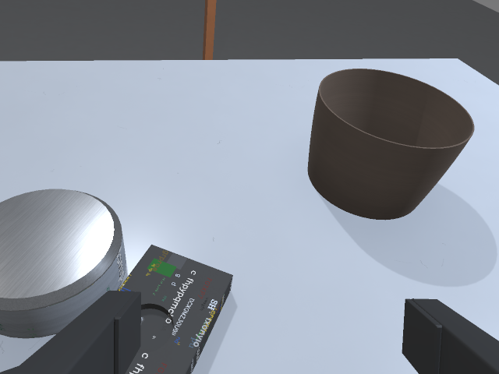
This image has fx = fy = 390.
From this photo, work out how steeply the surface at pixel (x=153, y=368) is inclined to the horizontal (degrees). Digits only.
0
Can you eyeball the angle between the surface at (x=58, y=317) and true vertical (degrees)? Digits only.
0
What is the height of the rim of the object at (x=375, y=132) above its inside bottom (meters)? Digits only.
0.070
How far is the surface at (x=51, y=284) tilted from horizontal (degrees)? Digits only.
0
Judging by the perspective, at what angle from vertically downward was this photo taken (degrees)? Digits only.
49
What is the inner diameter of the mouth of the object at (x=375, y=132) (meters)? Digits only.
0.114
